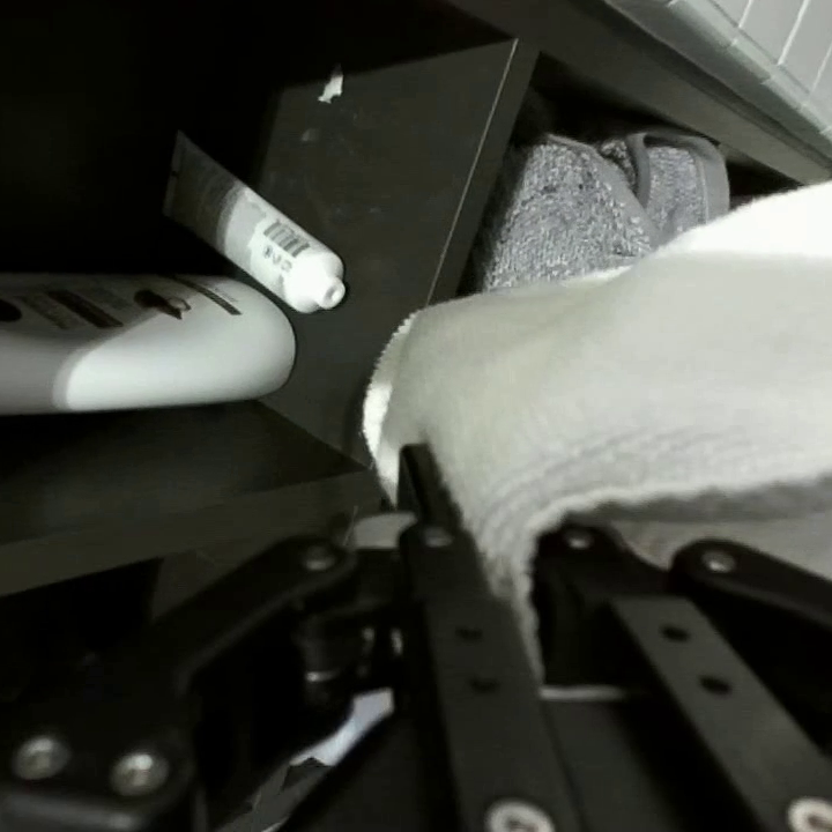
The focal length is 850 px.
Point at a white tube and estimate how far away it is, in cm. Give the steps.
Location: (212, 203)
Opposite edges: (228, 258), (269, 205)
Size in the image = sqrt((269 - 228)**2 + (258 - 205)**2) = 67 px
Actual size ~ 3.1 cm
Depth = focal length * actual size / size in the image = 850 * 3.1 / 67 = 39.3 cm
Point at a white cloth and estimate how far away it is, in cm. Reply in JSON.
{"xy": [766, 391], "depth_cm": 13.9}
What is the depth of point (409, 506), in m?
0.15
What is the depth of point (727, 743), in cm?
7.8
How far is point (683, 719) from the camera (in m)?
0.08
